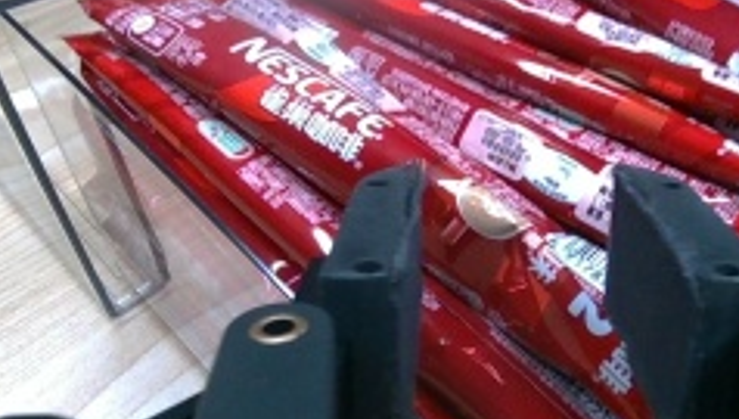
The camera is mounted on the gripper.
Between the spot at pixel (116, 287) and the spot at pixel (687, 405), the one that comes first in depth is the spot at pixel (687, 405).
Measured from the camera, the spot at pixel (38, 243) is 0.236 meters away.
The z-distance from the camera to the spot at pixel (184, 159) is 0.141 meters.
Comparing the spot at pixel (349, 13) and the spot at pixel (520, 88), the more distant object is the spot at pixel (349, 13).
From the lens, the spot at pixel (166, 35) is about 0.144 meters away.
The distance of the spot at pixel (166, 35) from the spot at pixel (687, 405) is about 0.120 meters.
